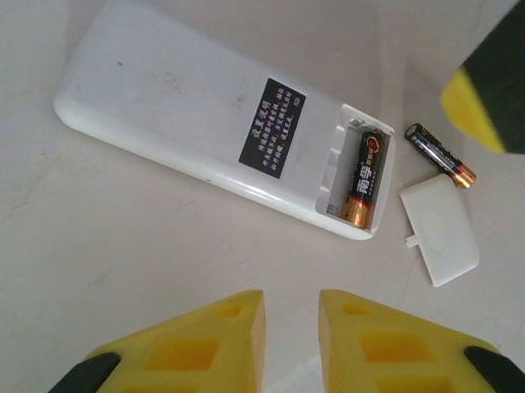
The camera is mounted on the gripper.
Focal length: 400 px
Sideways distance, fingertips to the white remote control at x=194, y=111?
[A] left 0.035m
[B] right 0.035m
[A]
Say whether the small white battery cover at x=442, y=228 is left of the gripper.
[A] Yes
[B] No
[B]
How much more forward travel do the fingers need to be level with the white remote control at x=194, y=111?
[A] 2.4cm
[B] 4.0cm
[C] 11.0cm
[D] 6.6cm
[D]
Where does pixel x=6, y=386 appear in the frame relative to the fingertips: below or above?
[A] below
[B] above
[A]
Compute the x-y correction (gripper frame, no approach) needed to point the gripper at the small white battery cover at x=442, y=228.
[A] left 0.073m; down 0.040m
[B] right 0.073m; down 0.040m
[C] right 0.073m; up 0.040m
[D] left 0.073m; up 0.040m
[B]
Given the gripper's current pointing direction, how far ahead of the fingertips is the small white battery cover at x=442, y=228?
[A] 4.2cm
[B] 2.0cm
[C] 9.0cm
[C]
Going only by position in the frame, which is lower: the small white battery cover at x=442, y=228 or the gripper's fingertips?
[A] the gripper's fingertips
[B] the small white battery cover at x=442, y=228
[A]
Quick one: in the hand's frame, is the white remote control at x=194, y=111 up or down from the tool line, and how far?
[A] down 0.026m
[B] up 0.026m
[B]
